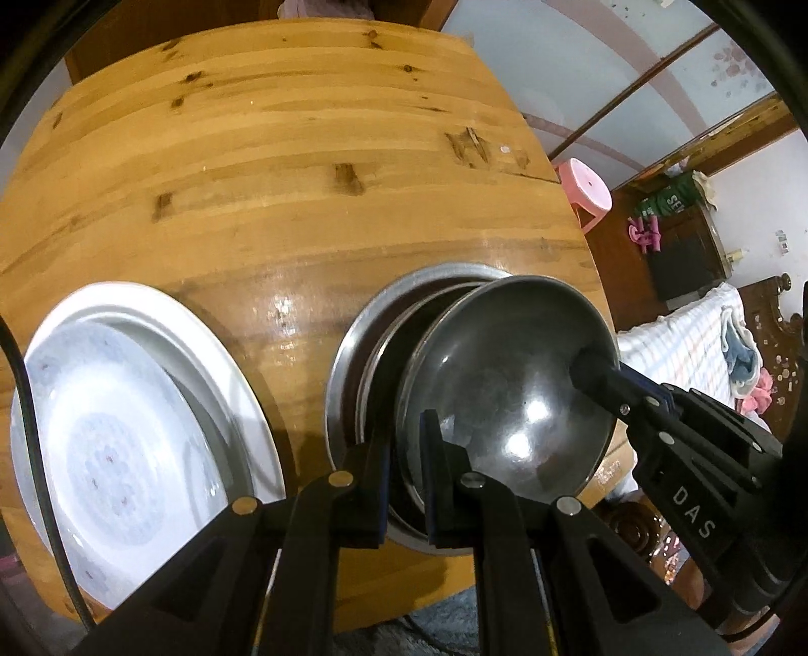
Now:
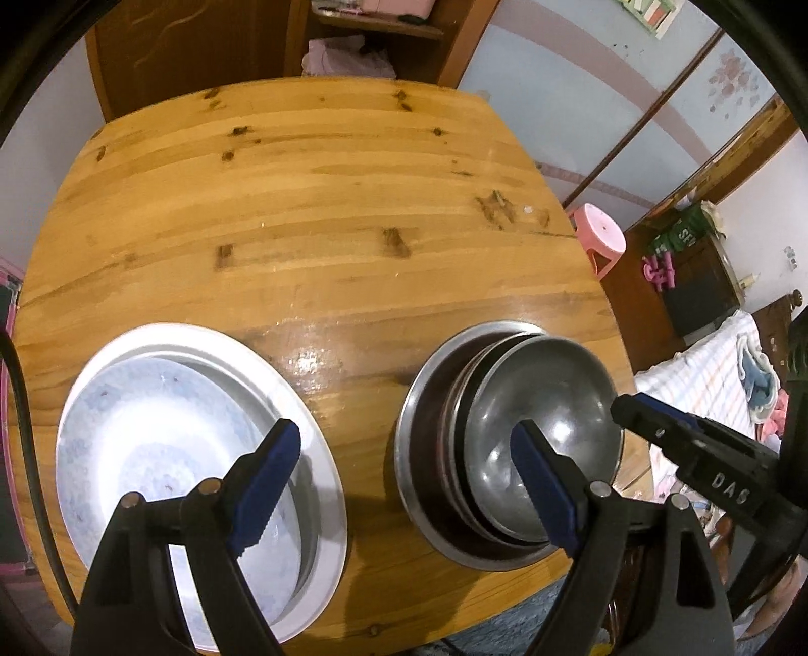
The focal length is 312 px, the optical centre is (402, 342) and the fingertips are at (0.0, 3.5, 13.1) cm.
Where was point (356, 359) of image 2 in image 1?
[297, 307]
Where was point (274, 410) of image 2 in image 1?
[202, 366]
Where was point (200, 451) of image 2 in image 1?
[134, 418]
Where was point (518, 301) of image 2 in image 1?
[488, 244]
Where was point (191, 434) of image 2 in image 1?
[124, 400]
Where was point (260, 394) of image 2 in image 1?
[188, 351]
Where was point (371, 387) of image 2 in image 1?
[313, 338]
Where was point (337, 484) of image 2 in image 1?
[271, 447]
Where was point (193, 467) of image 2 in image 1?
[129, 435]
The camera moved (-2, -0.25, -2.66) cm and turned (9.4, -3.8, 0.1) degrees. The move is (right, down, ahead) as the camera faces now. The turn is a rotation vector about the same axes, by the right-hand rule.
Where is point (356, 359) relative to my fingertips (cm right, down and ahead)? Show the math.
In image 1: (297, 307)
Lens distortion: too large to triangulate
Estimated depth ≈ 20.7 cm
Right of the camera = (x - centre x) × depth / focal length = (356 - 402) × 20.7 / 312 = -3.1 cm
Down from the camera = (y - centre y) × depth / focal length = (359 - 342) × 20.7 / 312 = 1.1 cm
Offset = (right, down, depth) - fingertips = (-3.1, 1.1, 20.7) - (0.0, 3.5, 13.1) = (-3.1, -2.4, 7.6) cm
Between the fingers? no
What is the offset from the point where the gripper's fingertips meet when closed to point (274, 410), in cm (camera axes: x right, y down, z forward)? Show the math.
In image 1: (202, 366)
Lens distortion: too large to triangulate
Estimated depth ≈ 16.5 cm
Right of the camera ≈ -7.3 cm
Down from the camera ≈ 3.9 cm
Offset = (right, down, depth) - fingertips = (-7.3, 3.9, 16.5) - (0.0, 3.5, 13.1) = (-7.3, 0.4, 3.4) cm
Between the fingers? no
